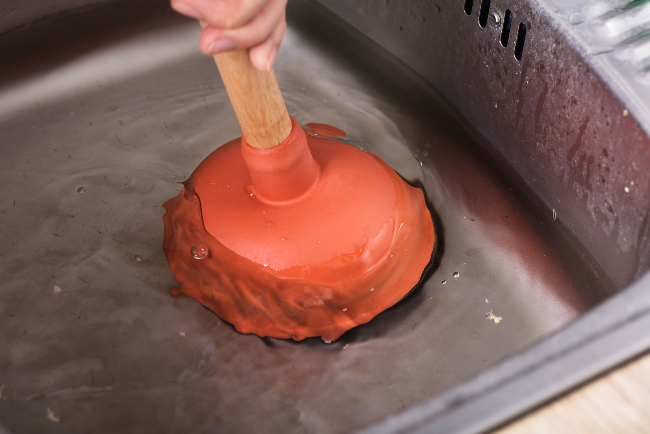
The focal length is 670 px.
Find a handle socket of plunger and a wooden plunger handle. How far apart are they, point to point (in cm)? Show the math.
Handle socket of plunger: at (282, 168), depth ≈ 33.6 cm
Wooden plunger handle: at (254, 99), depth ≈ 30.7 cm
Gap in the image plane ≈ 3.1 cm
Depth gap = 33.6 - 30.7 = 2.9 cm
Distance = √(gap in the image plane² + depth gap²) = √(3.1² + 2.9²) = 4.2 cm
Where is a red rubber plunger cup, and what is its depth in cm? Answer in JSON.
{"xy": [294, 224], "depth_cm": 35.1}
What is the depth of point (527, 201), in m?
0.41
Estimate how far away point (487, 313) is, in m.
0.37
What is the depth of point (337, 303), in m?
0.36
